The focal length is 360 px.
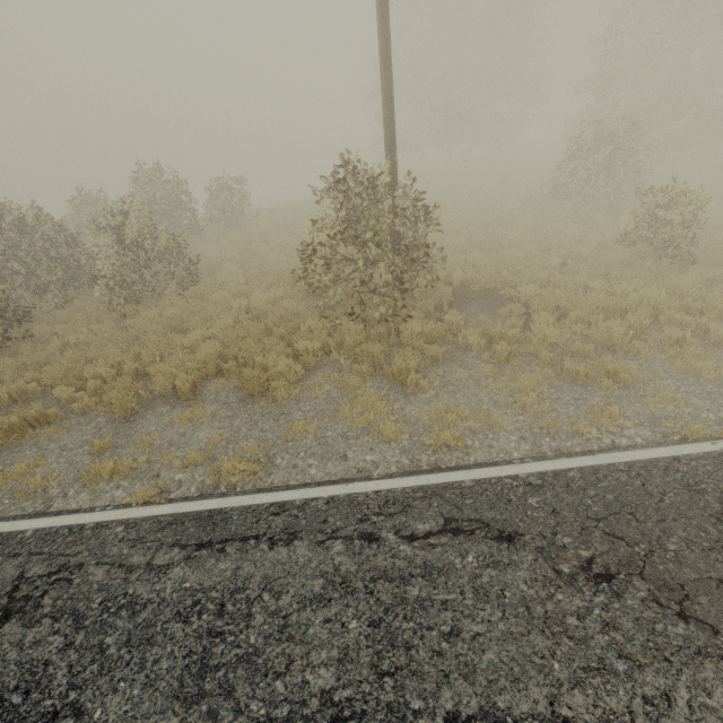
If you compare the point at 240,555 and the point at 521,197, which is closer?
the point at 240,555

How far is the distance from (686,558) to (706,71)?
1071 inches

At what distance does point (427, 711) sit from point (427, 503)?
1.93 meters

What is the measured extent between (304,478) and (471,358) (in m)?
4.07

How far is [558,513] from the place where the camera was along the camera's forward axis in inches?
164

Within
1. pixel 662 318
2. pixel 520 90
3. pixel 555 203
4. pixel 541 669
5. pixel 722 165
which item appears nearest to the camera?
pixel 541 669

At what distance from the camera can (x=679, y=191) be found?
9406 mm

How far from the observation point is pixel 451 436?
5410 millimetres

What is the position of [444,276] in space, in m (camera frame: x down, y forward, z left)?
(-2.57, 10.89, -2.50)

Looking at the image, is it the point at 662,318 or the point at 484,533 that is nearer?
the point at 484,533

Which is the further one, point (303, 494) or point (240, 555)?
point (303, 494)

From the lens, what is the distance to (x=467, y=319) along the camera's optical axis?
909 cm

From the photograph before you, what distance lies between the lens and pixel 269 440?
5961 millimetres

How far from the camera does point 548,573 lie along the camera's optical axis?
11.9ft

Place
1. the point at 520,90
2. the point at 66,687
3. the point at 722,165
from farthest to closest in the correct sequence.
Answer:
the point at 520,90 → the point at 722,165 → the point at 66,687

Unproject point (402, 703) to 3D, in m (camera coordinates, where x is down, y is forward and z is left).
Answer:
(2.75, 2.91, -0.33)

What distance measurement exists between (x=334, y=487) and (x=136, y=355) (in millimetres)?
6961

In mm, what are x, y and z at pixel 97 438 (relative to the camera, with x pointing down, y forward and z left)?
(1383, 6461, 4714)

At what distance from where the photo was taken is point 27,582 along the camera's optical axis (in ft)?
13.6

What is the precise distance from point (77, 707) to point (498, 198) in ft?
67.4

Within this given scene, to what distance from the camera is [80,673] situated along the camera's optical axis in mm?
3332

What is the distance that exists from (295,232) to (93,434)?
13.3 metres

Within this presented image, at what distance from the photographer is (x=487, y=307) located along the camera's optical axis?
9.47 m
